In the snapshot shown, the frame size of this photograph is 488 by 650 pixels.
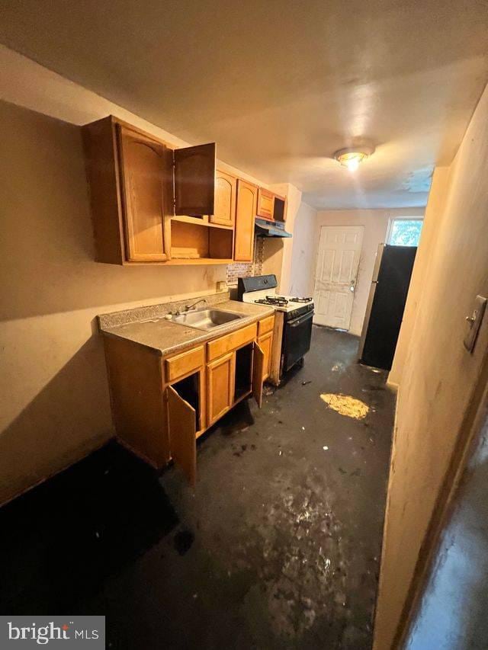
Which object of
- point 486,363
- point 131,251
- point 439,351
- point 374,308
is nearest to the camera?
point 486,363

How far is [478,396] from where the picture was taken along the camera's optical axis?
0.54m

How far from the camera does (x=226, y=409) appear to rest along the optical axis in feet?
7.23

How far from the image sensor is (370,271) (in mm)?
4684

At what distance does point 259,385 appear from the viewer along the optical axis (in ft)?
7.75

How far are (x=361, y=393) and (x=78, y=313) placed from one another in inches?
112

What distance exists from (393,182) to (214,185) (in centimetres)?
250

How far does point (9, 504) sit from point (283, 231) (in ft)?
10.9

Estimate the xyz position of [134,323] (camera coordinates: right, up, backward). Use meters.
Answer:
(-0.85, 0.01, -1.96)

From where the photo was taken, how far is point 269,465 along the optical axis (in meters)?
1.84

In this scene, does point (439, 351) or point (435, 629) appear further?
point (439, 351)

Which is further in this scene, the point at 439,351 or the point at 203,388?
the point at 203,388

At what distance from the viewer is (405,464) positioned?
1.26m

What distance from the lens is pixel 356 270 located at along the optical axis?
15.8ft

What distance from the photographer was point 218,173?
81.8 inches

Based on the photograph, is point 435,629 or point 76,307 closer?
point 435,629

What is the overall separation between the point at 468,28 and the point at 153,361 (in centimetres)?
206

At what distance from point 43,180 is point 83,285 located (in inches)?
23.7

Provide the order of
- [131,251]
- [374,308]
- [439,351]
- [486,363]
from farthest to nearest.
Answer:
[374,308]
[131,251]
[439,351]
[486,363]

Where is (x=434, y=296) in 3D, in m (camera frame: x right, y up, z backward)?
(1.25, 0.19, -1.65)

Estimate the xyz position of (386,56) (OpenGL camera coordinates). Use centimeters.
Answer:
(64, 120, -112)

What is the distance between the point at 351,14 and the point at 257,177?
86.7 inches

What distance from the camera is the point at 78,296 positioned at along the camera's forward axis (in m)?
1.64
